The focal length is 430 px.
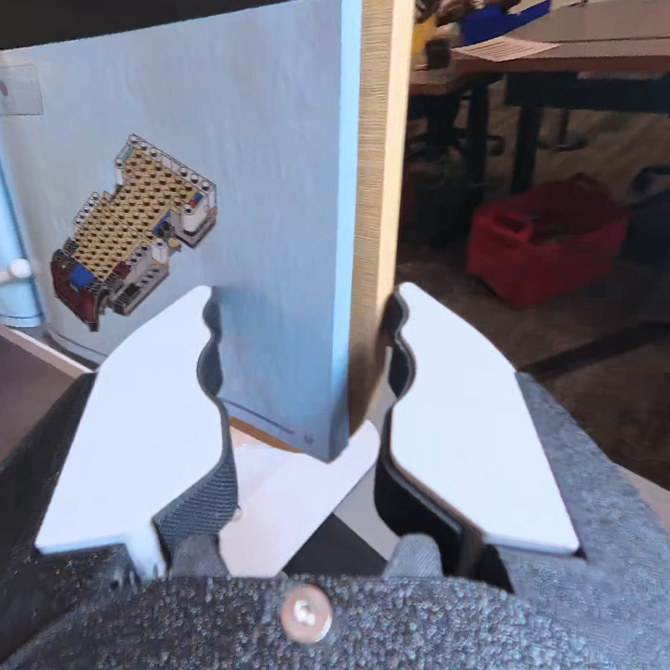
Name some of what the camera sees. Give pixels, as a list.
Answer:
- red crate [550, 242]

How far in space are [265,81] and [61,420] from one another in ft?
0.292

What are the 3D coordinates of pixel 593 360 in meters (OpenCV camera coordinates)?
(0.749, 0.067, 1.314)

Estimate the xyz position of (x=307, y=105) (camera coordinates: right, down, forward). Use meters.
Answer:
(-0.007, -0.055, 0.098)

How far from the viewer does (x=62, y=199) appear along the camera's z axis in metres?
0.163

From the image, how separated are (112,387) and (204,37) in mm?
91

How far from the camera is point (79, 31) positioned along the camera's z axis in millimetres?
129

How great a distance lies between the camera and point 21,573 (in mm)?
56

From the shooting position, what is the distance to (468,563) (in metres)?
0.068

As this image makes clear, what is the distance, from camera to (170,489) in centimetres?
6.7

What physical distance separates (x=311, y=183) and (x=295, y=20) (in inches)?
1.38

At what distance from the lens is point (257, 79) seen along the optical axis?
0.333ft

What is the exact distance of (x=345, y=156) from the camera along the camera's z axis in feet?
0.328

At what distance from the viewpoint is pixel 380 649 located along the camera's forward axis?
49mm
